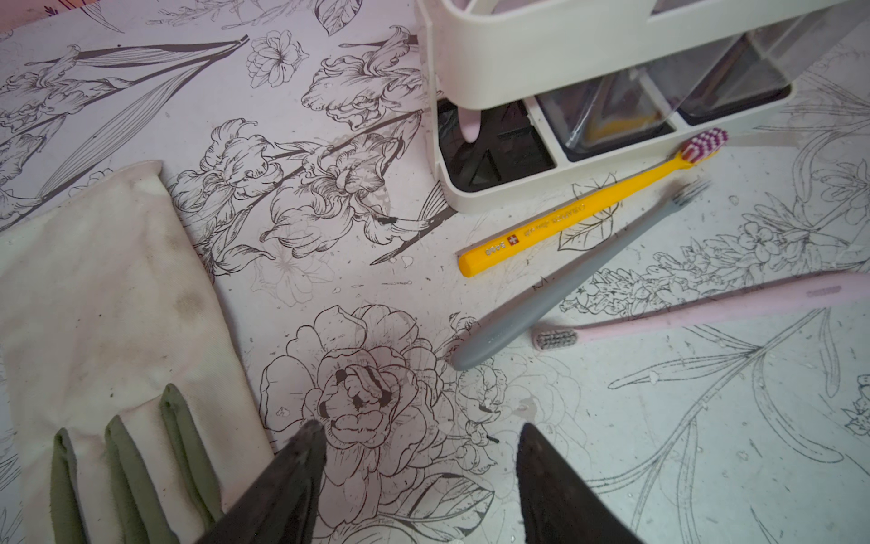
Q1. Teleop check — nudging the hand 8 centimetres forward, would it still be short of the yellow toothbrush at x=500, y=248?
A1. yes

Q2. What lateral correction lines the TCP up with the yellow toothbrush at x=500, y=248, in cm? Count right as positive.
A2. 4.8

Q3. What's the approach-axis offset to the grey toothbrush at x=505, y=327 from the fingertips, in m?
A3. 0.074

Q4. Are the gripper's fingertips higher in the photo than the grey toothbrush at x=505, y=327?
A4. no

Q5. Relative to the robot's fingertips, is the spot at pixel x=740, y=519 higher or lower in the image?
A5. lower

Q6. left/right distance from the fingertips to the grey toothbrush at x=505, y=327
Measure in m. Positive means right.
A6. 0.047

